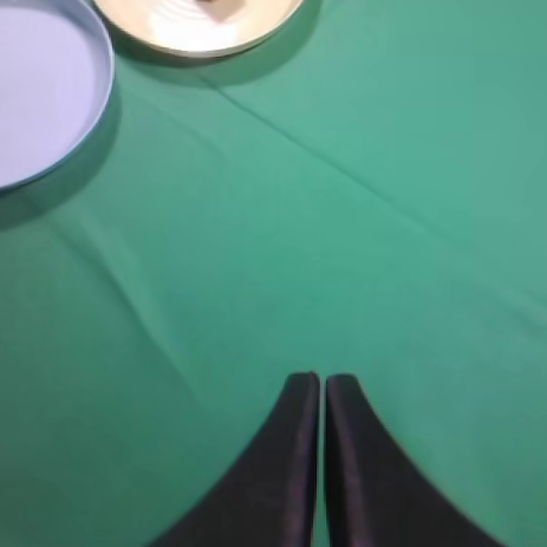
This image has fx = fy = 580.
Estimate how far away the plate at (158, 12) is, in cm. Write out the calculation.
Actual size ≈ 14.3 cm
Edge pixels: (108, 18), (288, 18)
Apparent size = 288 - 108 = 180 px
Depth = focal length × actual size / apparent size = 580 × 14.3 / 180 = 46.1 cm
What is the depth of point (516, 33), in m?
0.503
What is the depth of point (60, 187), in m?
0.434
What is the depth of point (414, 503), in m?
0.071
